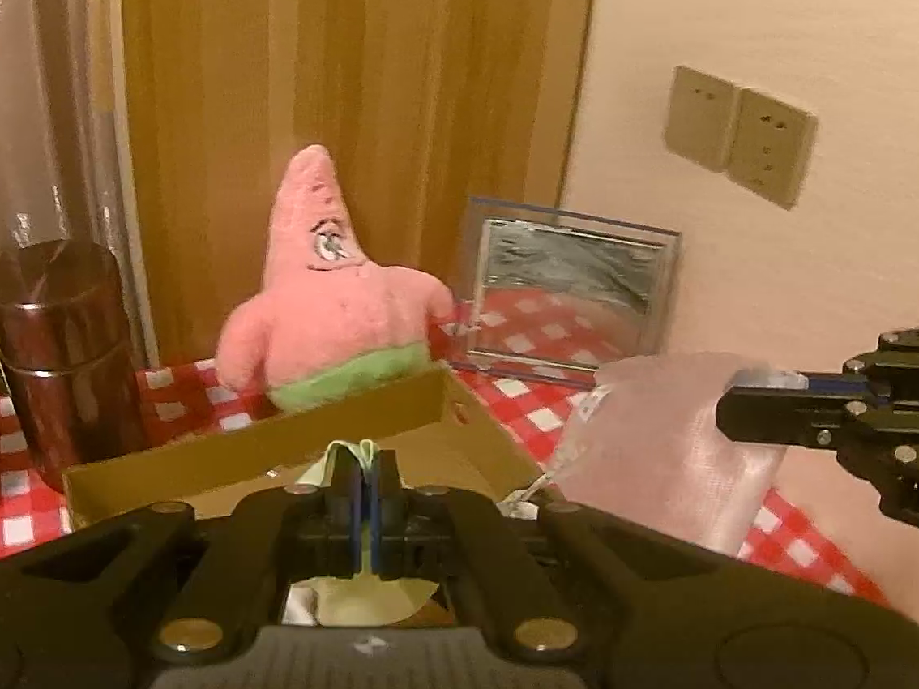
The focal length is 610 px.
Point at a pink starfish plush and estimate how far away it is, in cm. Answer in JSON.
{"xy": [333, 323], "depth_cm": 48.8}
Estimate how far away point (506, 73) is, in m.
0.60
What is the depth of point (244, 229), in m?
0.57
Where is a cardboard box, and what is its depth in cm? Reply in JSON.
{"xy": [446, 439], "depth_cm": 53.8}
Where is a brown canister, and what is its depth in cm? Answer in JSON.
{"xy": [53, 297], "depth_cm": 37.5}
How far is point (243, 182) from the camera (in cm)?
54.5
